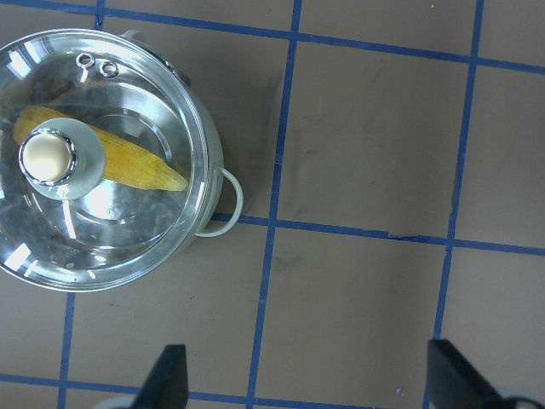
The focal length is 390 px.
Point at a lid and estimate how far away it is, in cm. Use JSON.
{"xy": [129, 231], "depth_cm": 42.6}
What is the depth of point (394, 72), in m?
0.51
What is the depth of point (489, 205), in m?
0.52
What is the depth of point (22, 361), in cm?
50.6
